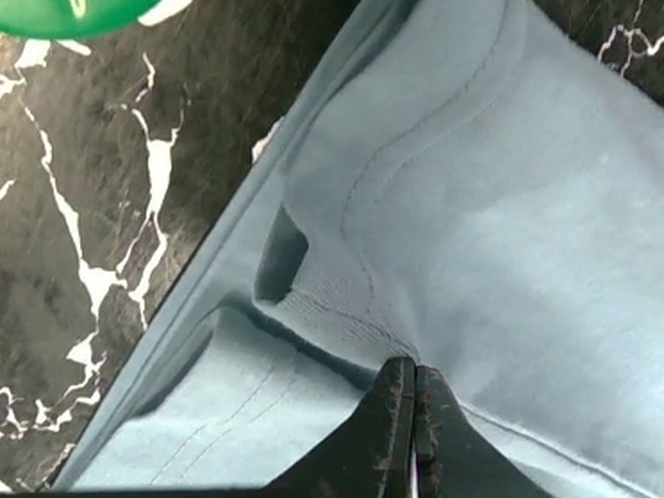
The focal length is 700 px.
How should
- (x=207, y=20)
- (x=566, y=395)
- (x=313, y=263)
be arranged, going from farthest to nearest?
(x=566, y=395), (x=313, y=263), (x=207, y=20)

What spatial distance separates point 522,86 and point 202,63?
6.8cm

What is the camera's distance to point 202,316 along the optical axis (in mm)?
174

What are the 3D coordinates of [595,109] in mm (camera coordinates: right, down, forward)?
(60, -32, 155)

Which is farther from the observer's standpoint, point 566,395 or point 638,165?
point 566,395

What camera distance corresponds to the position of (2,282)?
0.167m

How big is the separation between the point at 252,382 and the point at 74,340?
44 millimetres

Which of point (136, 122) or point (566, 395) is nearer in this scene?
point (136, 122)

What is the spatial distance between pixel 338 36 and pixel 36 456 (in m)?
0.132

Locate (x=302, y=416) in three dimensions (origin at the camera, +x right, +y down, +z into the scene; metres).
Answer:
(-0.007, 0.044, 0.184)

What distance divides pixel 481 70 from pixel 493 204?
32 millimetres

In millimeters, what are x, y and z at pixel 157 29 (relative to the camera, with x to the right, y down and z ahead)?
(-34, -44, 147)

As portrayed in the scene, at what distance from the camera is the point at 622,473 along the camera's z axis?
205 millimetres

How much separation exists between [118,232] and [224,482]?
7.8 centimetres

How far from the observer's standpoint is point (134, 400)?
0.181m

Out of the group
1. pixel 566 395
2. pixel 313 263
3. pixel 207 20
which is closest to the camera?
pixel 207 20

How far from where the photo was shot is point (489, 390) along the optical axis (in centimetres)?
18.8

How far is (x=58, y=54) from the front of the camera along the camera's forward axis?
147 millimetres

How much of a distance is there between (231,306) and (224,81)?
5.4 cm

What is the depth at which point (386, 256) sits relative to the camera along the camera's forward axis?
0.169 m

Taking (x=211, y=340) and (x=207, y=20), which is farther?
(x=211, y=340)

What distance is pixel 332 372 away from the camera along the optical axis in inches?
7.18

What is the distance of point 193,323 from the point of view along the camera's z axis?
174 millimetres
